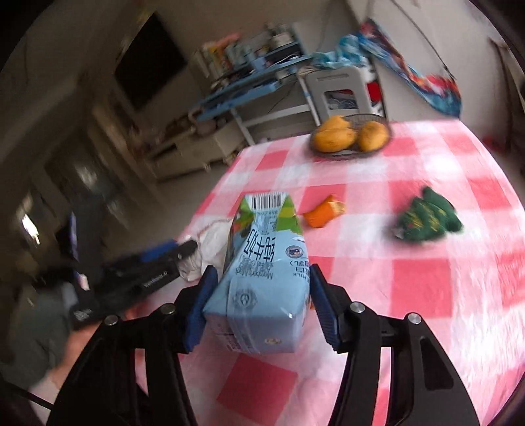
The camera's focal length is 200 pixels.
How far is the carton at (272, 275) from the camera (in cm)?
10.4
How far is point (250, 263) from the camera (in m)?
0.11
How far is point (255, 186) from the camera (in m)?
0.32
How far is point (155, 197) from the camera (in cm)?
204.8
